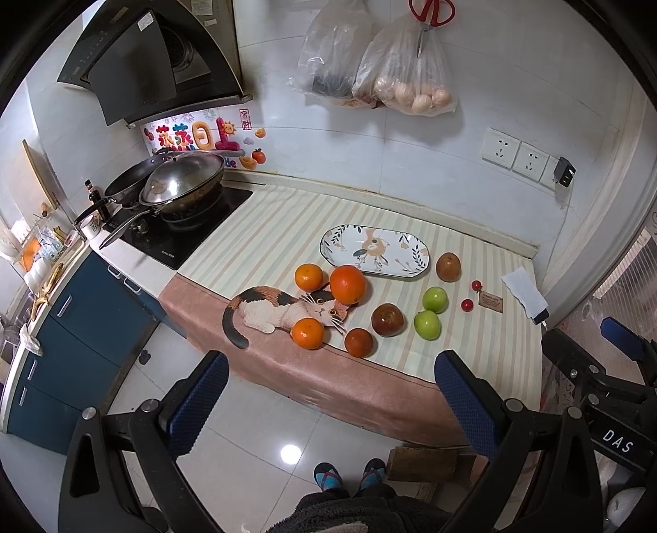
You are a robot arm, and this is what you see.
Is the camera closer to the point at <308, 69> than to the point at <219, 121>? -> Yes.
Could you estimate how far the bench located at <472, 254> is from the camera? -> Approx. 64.2 cm.
what depth is the plate located at <375, 249> at -> Approx. 64.6 cm.
Relative to the camera, is the point at <322, 225> nearer than the point at <430, 104>? -> No.
